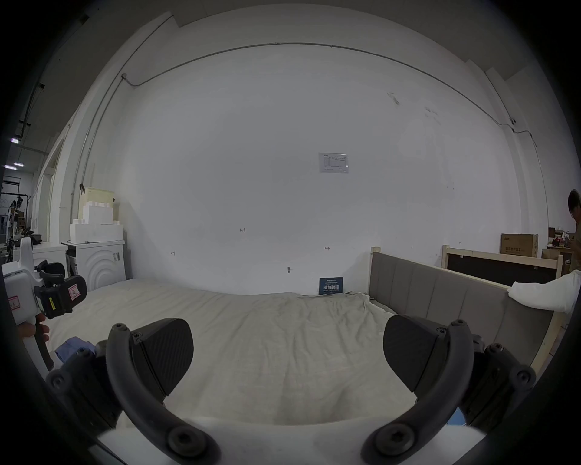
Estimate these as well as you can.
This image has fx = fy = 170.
From the look of it, pixel 407,229 is 1.178 m from the camera.
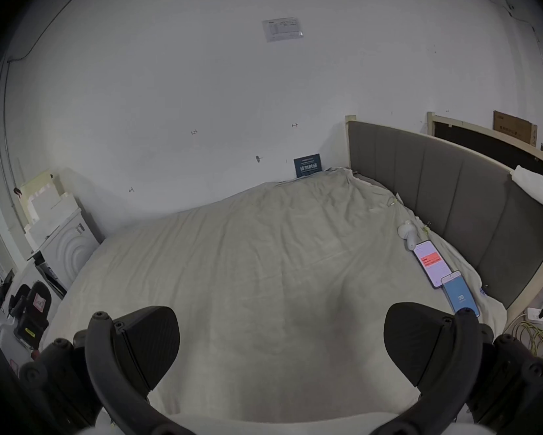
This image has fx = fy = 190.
From the look of it, pixel 348,136 is 0.992 m from the camera.
